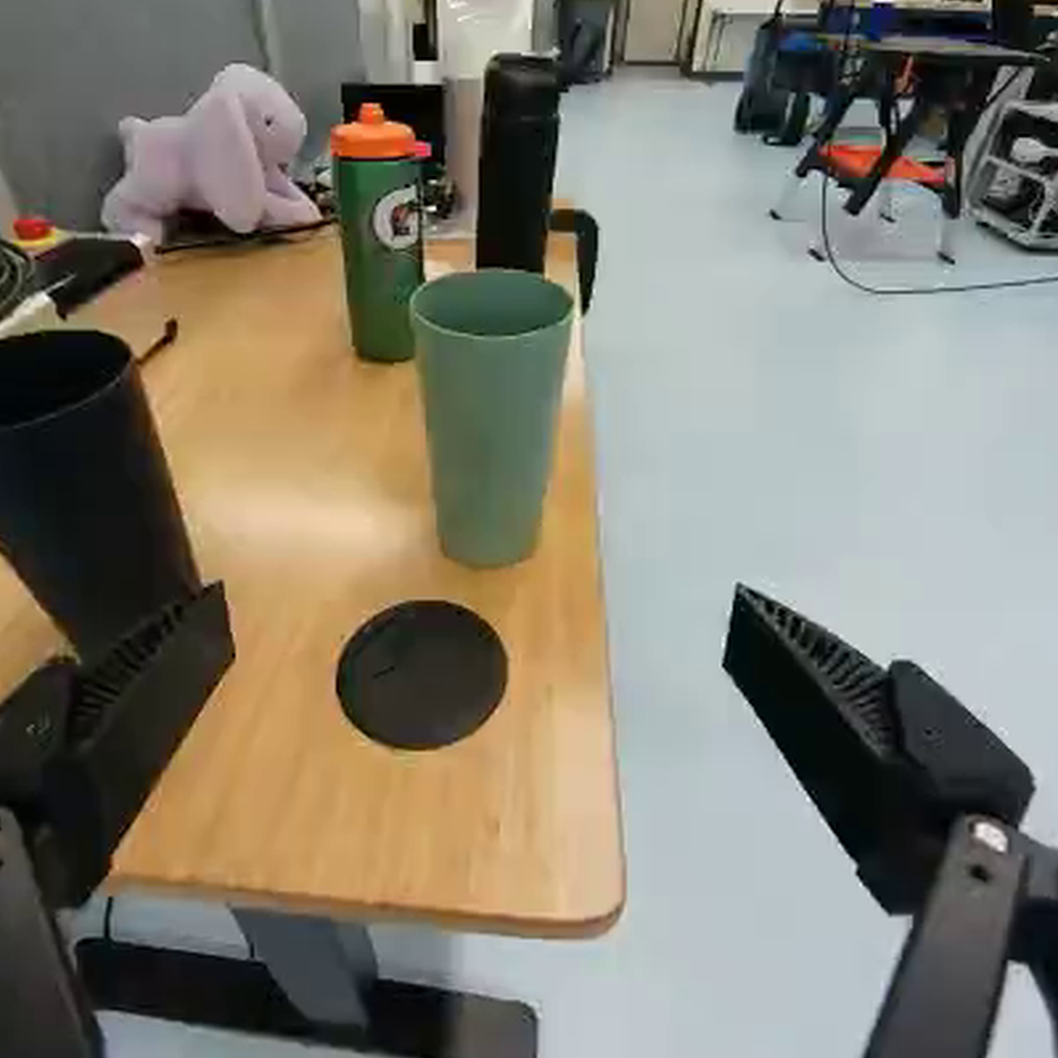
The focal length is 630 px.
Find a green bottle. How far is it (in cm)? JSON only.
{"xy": [379, 154], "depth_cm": 51.1}
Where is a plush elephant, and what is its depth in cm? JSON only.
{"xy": [212, 160], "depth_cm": 78.6}
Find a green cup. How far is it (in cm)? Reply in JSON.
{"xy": [490, 424], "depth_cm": 33.1}
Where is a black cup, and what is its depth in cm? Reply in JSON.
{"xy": [38, 429], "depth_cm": 24.3}
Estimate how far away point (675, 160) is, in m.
4.367
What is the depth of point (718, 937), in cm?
78.0
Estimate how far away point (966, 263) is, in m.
2.808
